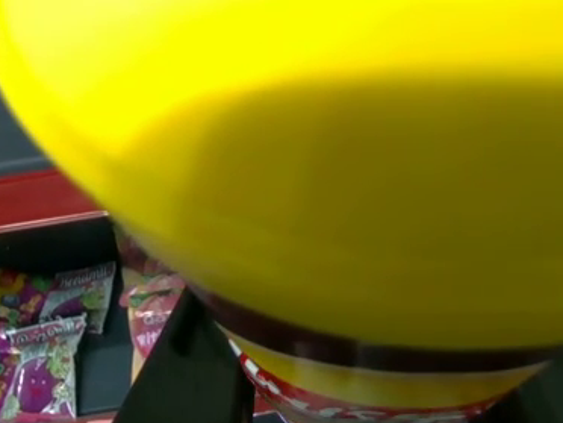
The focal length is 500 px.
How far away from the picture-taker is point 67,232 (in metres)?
0.79

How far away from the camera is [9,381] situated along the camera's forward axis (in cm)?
68.7

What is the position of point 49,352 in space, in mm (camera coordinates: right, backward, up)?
(-318, -690, -196)

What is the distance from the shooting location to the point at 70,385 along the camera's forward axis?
0.66m

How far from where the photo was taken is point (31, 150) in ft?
1.20

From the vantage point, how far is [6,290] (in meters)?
0.80

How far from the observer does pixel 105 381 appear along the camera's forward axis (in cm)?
68.1

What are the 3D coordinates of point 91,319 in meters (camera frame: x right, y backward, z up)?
(-0.279, -0.741, -0.161)

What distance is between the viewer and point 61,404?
0.65 meters

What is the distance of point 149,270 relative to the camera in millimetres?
771

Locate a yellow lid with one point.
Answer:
(389, 143)
